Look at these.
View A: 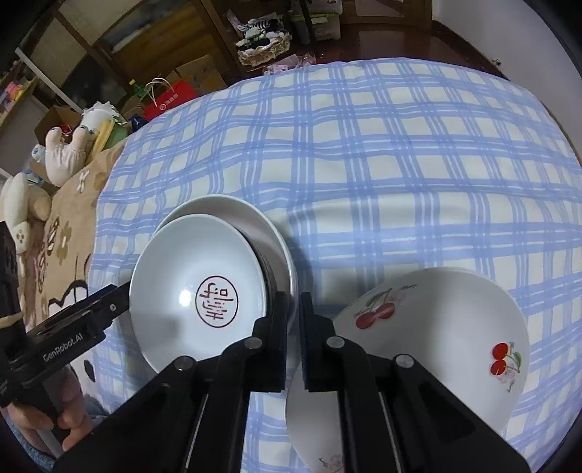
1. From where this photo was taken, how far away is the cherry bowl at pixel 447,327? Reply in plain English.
The camera sees the cherry bowl at pixel 447,327 at a depth of 4.8in.
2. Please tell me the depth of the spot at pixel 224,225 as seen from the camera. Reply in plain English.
The range from the camera to the spot at pixel 224,225 is 5.4in.
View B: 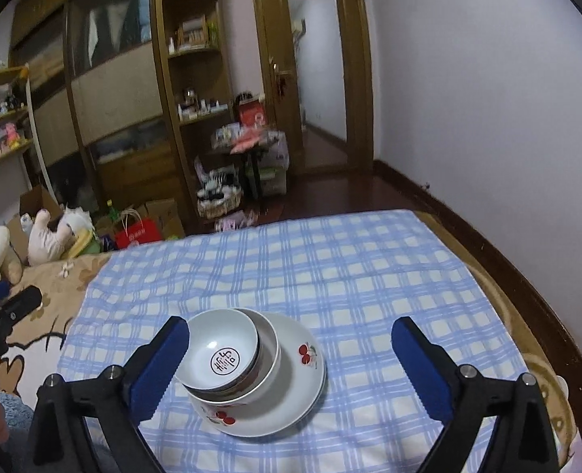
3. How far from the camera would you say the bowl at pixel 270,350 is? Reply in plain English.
The bowl at pixel 270,350 lies at roughly 10.5in from the camera.
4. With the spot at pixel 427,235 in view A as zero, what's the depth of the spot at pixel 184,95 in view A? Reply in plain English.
From the viewpoint, the spot at pixel 184,95 in view A is farther than the spot at pixel 427,235 in view A by approximately 21.8in.
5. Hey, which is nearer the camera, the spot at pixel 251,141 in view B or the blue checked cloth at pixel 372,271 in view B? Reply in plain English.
Between the blue checked cloth at pixel 372,271 in view B and the spot at pixel 251,141 in view B, the nearer to the camera turns out to be the blue checked cloth at pixel 372,271 in view B.
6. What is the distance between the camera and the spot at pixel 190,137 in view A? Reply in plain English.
The depth of the spot at pixel 190,137 in view A is 10.8in.
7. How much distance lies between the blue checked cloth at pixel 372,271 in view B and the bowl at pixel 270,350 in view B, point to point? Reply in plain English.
As the crow flies, the blue checked cloth at pixel 372,271 in view B to the bowl at pixel 270,350 in view B is 10.2in.
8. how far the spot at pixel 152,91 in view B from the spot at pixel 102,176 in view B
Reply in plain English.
Measured in 3D, the distance from the spot at pixel 152,91 in view B to the spot at pixel 102,176 in view B is 27.1in.
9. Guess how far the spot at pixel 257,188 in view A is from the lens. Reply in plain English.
Along the camera's viewing axis, the spot at pixel 257,188 in view A is 7.8in out.
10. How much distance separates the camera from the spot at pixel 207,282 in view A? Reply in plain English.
The distance from the camera to the spot at pixel 207,282 in view A comes out to 6.5in.
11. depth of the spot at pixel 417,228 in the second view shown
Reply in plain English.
By my estimate, the spot at pixel 417,228 in the second view shown is 22.3in from the camera.
